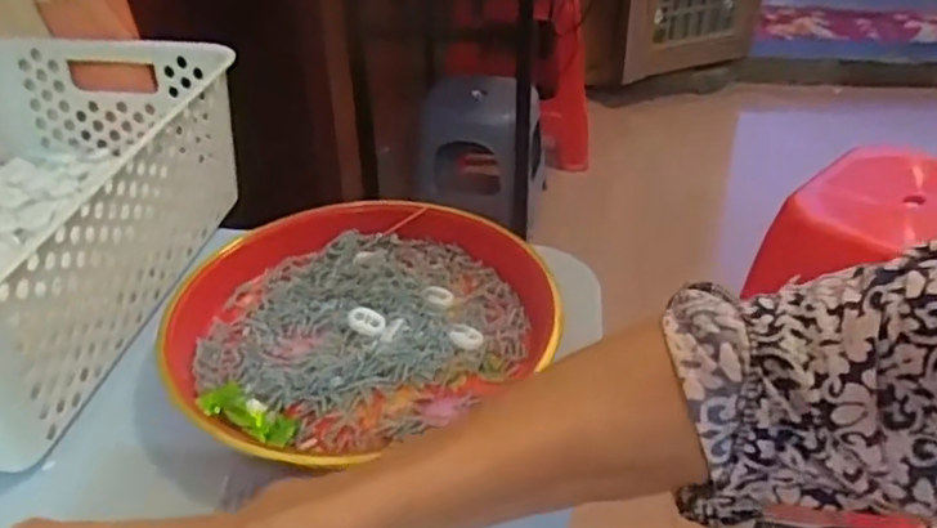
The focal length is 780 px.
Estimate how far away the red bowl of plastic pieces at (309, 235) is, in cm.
46.7
